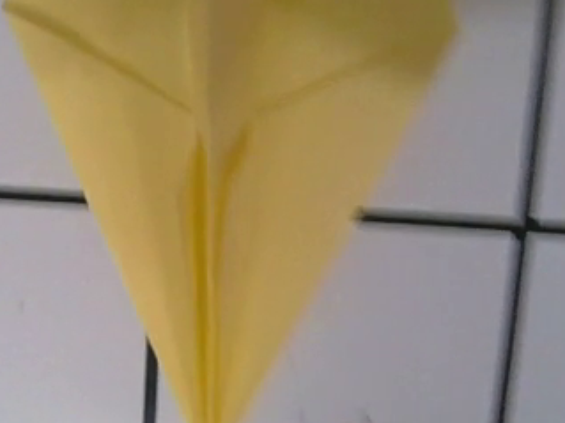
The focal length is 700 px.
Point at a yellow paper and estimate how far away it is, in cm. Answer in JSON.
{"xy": [231, 13], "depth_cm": 17.0}
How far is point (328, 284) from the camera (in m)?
0.20
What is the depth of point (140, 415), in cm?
20.7
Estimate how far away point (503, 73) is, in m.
0.18
